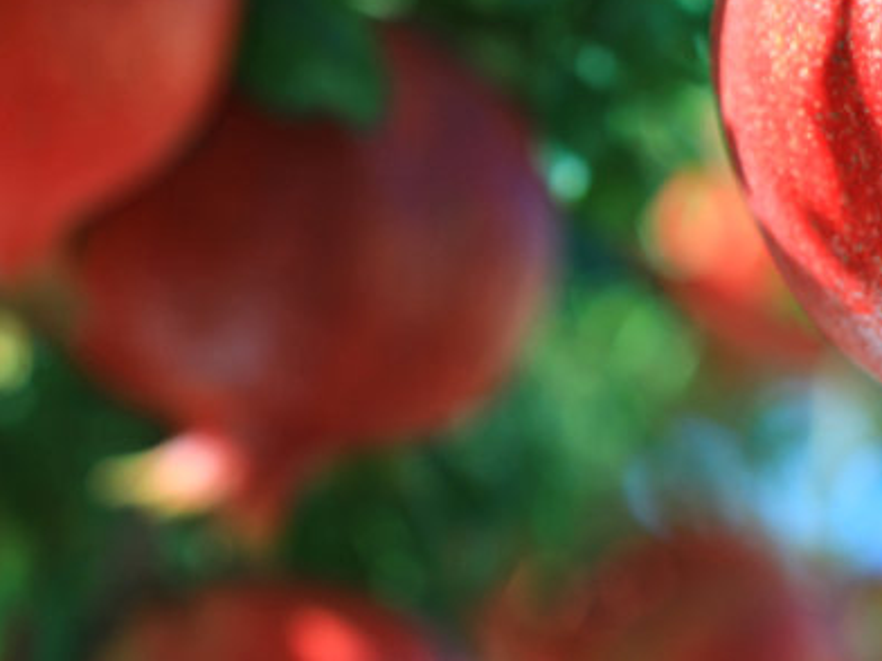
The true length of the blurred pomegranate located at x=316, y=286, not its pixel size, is 99mm.
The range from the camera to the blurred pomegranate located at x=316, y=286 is 567mm.
